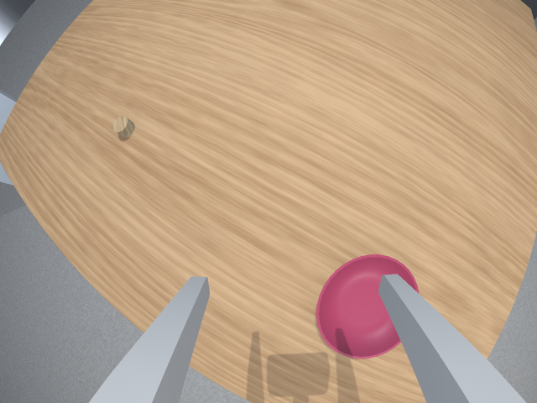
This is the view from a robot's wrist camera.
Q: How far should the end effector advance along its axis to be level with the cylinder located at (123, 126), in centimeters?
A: Looks like 23.9 centimeters.
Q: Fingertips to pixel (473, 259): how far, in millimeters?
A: 315 millimeters.
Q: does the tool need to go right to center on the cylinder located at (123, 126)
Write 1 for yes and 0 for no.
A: 0
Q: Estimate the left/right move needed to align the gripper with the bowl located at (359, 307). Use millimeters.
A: Probably 91 millimeters to the right.
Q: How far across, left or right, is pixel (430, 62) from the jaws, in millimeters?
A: Estimate: 242 millimeters to the right.
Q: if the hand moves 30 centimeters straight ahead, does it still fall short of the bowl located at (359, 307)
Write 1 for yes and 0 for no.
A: 0
